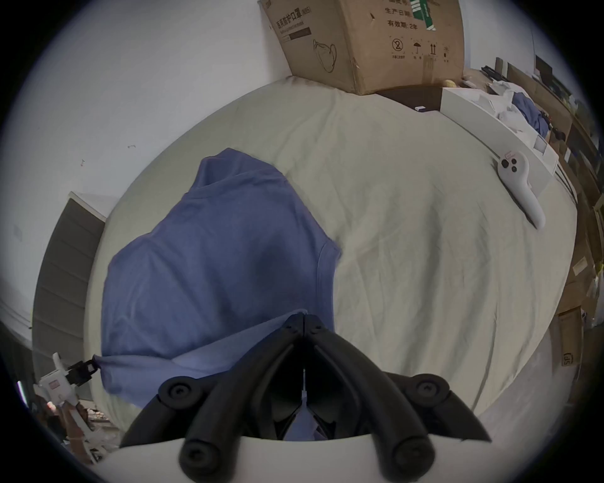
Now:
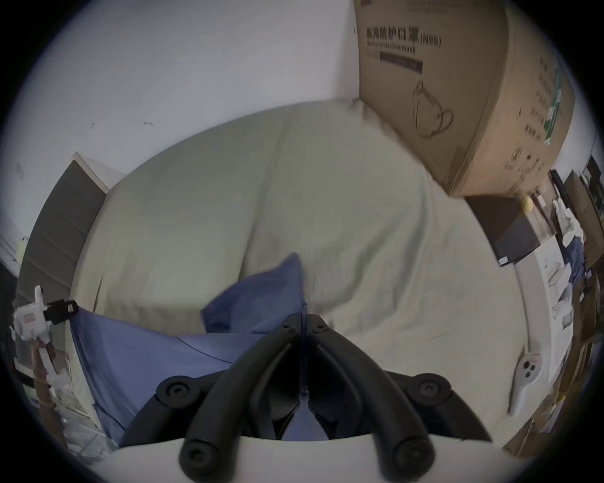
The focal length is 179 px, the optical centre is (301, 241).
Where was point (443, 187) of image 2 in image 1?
[353, 92]
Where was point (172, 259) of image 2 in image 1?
[169, 198]
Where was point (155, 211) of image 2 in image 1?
[152, 190]
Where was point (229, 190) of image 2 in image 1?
[204, 149]
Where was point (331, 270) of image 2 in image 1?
[272, 145]
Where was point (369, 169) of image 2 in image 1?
[295, 103]
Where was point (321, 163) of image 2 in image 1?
[262, 112]
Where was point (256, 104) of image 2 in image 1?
[214, 105]
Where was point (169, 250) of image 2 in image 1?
[166, 196]
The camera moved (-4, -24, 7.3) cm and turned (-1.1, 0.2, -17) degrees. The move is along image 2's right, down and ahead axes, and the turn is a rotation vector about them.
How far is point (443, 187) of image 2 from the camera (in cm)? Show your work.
In image 1: (353, 92)
Lens distortion: too large to triangulate
Estimated depth ≈ 28.2 cm
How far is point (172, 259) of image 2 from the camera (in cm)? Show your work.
In image 1: (169, 198)
Lens distortion: too large to triangulate
Estimated depth ≈ 28.3 cm
